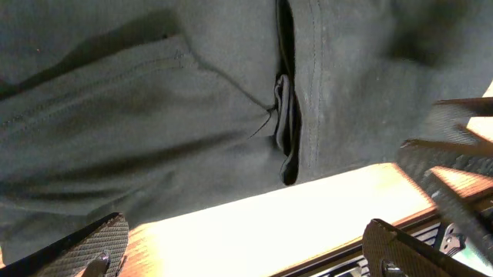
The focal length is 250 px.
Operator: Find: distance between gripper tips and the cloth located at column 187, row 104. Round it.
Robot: 10 centimetres
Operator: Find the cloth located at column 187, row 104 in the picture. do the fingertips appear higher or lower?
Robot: lower
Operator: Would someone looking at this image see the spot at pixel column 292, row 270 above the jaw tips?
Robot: no
